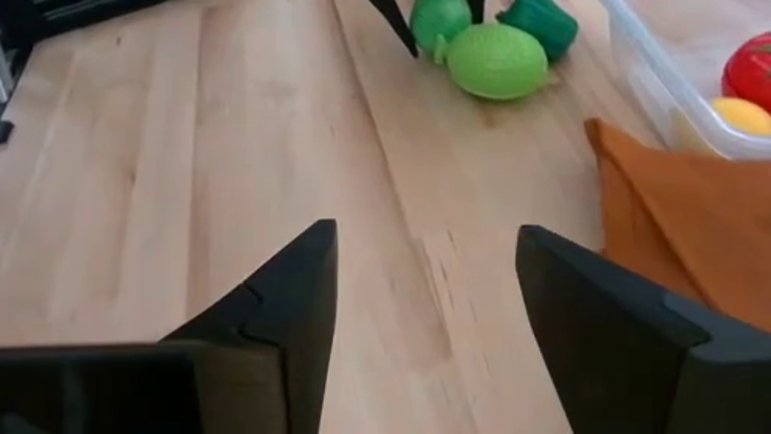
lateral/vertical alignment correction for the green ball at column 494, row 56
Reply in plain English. Shift it 2.6in right and 0.1in up.
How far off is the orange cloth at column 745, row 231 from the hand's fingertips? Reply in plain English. Estimated at 6.7in.
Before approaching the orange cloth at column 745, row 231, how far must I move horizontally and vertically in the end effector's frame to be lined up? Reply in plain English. It's 5.5in right and 1.7in down in the gripper's frame.
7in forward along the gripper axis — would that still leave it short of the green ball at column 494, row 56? Yep.
